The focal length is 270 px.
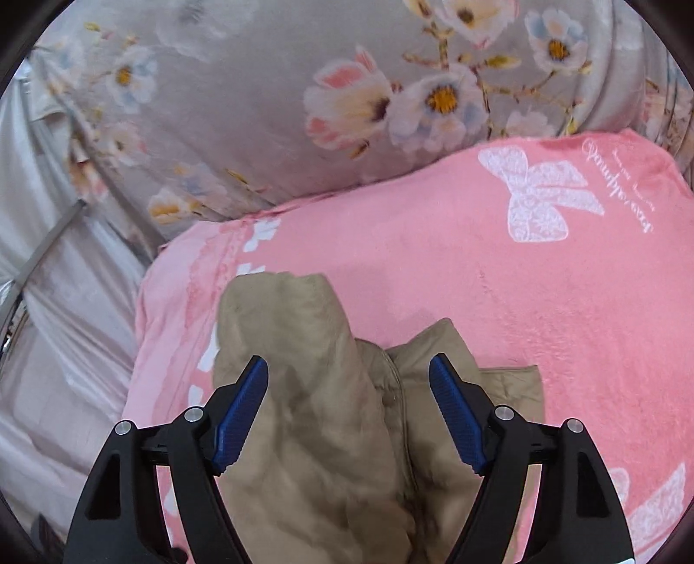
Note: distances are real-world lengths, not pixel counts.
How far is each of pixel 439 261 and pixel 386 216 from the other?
14.8 cm

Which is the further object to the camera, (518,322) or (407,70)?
(407,70)

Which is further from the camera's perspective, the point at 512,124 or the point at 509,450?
the point at 512,124

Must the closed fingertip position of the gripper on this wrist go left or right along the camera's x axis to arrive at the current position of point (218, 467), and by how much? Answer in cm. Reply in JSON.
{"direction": "left", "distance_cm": 3.8}

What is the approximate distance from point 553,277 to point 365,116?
39.7 cm

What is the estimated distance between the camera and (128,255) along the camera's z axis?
602 millimetres

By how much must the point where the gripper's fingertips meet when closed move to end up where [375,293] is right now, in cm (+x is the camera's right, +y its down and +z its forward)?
(3.8, -3.2, 26.5)

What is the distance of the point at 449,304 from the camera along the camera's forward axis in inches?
12.87

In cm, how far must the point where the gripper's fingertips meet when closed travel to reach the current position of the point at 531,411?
19.1

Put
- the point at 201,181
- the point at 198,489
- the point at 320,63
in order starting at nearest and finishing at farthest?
the point at 198,489
the point at 320,63
the point at 201,181

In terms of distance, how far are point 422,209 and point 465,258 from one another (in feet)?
0.431

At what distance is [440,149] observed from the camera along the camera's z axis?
1.595ft

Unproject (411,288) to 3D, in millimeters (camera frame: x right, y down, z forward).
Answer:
(87, -3, 368)

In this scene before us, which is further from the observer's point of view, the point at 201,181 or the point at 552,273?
the point at 201,181

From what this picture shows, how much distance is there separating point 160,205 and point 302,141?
0.461 meters

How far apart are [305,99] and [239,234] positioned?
15.27 inches

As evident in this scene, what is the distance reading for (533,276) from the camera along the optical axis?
0.291 metres

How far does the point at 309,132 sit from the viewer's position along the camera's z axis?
43.4 cm

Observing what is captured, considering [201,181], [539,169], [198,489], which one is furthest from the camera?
[201,181]

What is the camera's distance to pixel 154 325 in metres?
0.568

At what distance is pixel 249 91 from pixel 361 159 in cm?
26.1

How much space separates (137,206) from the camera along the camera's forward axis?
0.561m

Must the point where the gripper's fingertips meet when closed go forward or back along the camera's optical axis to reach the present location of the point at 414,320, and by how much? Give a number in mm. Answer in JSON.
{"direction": "forward", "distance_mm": 207}

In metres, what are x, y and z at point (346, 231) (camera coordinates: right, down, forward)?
(-0.003, -0.110, 0.495)

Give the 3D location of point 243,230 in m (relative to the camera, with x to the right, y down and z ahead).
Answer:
(-0.273, -0.156, 0.650)

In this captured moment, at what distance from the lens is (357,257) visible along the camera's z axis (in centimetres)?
45.0

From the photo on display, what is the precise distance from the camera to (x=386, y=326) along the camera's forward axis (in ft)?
1.155
